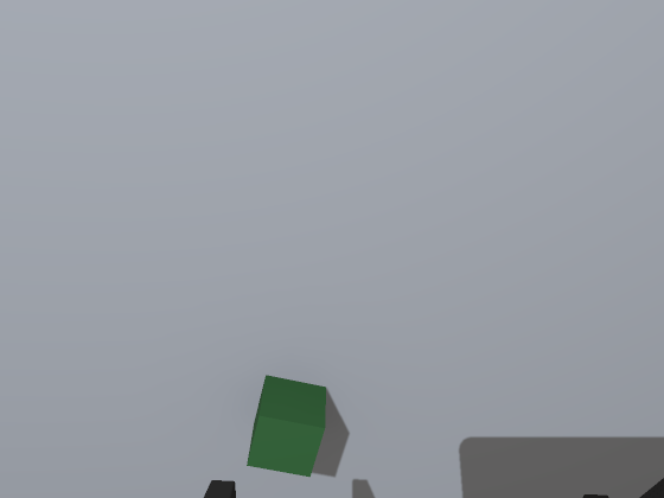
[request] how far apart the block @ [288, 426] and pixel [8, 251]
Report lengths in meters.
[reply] 0.097 metres
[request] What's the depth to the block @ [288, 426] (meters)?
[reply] 0.200 metres
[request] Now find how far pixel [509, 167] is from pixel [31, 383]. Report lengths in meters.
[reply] 0.165 metres
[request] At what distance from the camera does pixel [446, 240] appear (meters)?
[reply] 0.195 metres
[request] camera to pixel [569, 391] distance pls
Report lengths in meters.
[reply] 0.219 metres
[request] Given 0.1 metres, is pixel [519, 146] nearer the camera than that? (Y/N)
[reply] N
